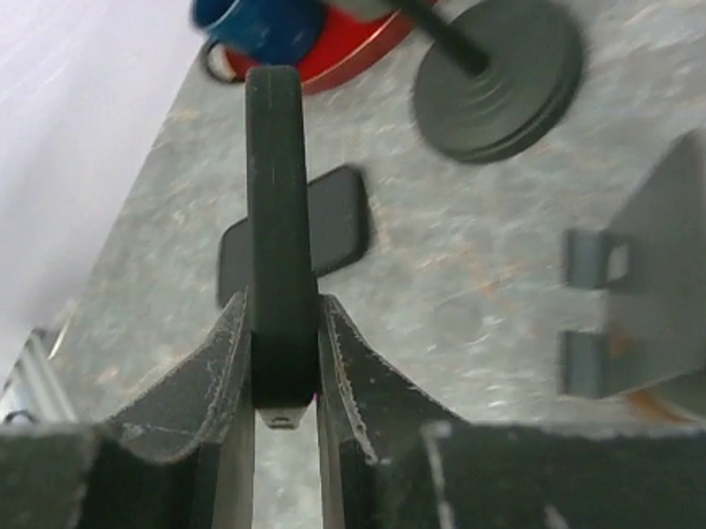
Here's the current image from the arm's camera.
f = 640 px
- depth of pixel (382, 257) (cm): 42
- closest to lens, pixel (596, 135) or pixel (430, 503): pixel (430, 503)
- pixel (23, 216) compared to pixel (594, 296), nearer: pixel (594, 296)
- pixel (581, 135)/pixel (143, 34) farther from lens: pixel (143, 34)
